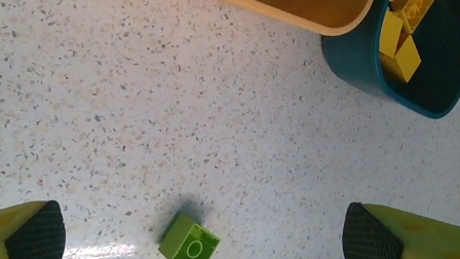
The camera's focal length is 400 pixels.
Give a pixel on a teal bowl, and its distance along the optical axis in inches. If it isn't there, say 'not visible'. (362, 82), 13.6 in
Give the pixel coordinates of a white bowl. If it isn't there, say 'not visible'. not visible
